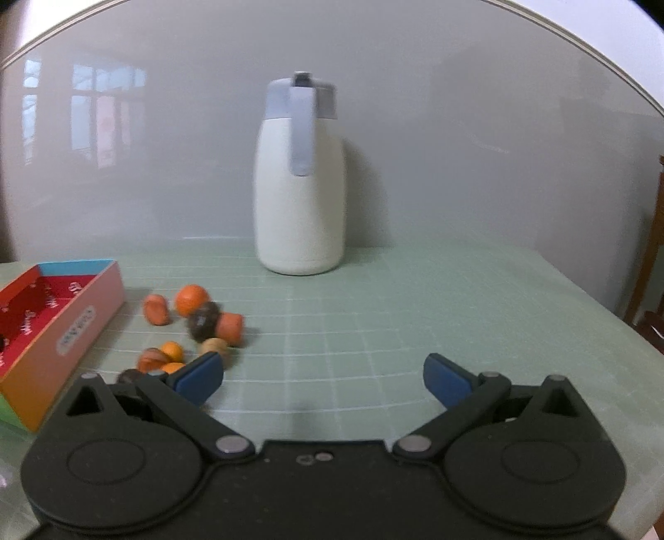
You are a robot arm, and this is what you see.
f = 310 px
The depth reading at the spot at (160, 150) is 17.8 inches.
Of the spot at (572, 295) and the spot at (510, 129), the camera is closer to the spot at (572, 295).
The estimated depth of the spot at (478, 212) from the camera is 20.7 inches.
